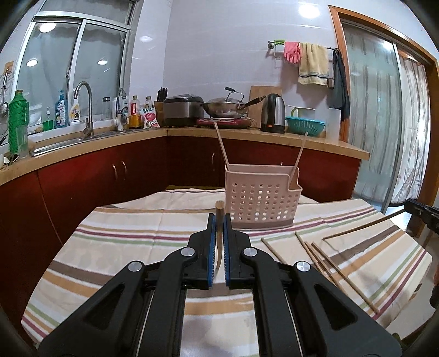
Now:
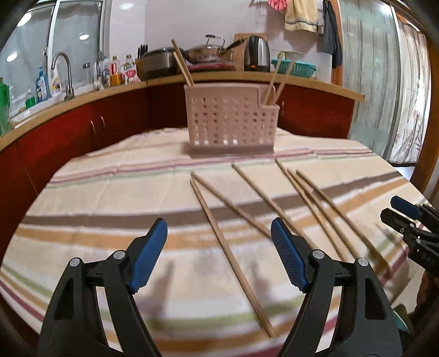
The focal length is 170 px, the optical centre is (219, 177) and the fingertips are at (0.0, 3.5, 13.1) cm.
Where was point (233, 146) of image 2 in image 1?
[262, 221]
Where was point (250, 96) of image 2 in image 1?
[281, 183]
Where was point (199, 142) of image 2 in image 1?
[234, 218]
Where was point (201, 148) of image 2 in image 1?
[235, 223]
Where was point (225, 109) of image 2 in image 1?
[259, 194]
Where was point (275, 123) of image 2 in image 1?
[297, 201]
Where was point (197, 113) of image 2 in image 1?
[235, 195]
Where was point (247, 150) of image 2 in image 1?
[272, 224]
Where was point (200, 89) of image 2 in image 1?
[240, 175]
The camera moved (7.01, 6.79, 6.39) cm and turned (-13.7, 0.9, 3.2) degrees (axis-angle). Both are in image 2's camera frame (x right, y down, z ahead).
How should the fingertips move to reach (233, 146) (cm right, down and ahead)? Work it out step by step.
Same point in image 1: (262, 221)
Lens distortion: too large to triangulate
Depth ≈ 33.6 cm
Right of the camera ≈ 2.9 cm
Down from the camera ≈ -6.2 cm
From the fingertips = (right, down, depth) − fingertips = (2.9, -6.2, 33.6) − (0.0, 3.5, 13.1) = (2.9, -9.7, 20.5) cm
Would the fingertips close on that exact spot? no
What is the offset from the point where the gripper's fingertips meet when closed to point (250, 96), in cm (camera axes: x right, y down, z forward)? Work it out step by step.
Same point in image 1: (281, 183)
Lens distortion: too large to triangulate
Depth ≈ 28.0 cm
Right of the camera ≈ 5.6 cm
Down from the camera ≈ -14.7 cm
From the fingertips = (right, down, depth) − fingertips = (5.6, -14.7, 28.0) − (0.0, 3.5, 13.1) = (5.6, -18.2, 14.9) cm
Would the fingertips close on that exact spot? no
